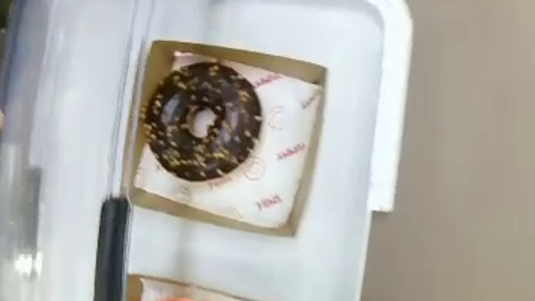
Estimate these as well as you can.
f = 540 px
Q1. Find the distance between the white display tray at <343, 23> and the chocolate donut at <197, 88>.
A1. Approximately 126 millimeters.

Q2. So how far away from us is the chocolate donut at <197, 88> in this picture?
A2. Approximately 402 millimeters.

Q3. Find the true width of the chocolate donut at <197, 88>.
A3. Approximately 91 millimeters.

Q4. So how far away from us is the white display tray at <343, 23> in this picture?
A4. Approximately 414 millimeters.

